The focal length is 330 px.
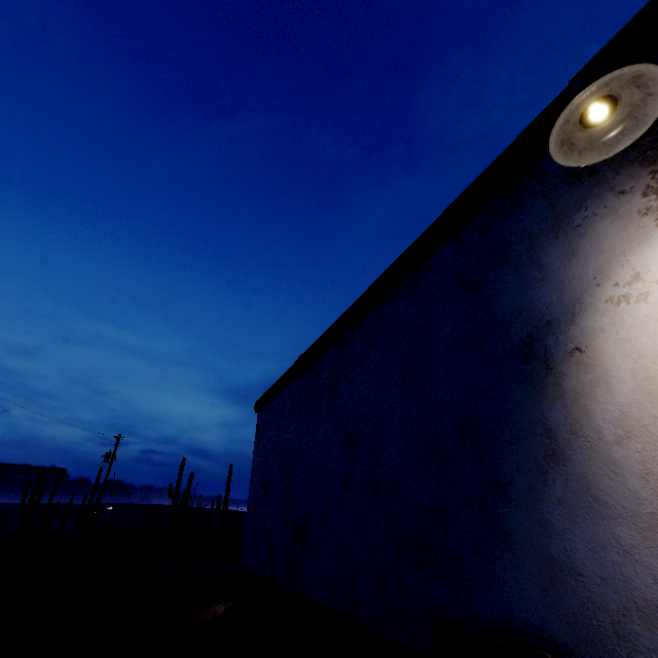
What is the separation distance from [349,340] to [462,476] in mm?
2464

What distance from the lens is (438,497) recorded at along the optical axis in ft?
8.45

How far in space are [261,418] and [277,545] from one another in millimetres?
2995

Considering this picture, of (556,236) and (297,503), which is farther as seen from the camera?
(297,503)

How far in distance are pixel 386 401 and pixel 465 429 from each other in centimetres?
108

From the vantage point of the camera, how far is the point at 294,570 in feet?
14.8

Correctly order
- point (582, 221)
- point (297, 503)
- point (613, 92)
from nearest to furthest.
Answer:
1. point (613, 92)
2. point (582, 221)
3. point (297, 503)

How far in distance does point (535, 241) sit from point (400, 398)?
1.79 meters

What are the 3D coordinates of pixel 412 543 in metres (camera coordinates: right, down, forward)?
(0.69, 1.76, 2.71)

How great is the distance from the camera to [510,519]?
6.68 feet

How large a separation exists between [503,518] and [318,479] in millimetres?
2844

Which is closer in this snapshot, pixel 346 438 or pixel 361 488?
pixel 361 488

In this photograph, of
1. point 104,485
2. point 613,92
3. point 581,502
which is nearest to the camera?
point 613,92

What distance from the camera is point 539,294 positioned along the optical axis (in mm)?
2201

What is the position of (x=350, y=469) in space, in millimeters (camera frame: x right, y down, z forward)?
(245, 1630, 3820)

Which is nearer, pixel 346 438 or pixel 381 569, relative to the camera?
pixel 381 569

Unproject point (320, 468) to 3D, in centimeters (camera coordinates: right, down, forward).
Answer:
(-12, 191, 450)

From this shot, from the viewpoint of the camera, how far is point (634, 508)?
1.53 meters

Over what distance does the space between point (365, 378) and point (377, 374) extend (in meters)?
0.26

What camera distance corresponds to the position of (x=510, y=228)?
2537 millimetres

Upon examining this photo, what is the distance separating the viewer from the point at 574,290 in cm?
200

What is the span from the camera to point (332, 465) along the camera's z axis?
4.21 m

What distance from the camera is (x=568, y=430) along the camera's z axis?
6.10ft
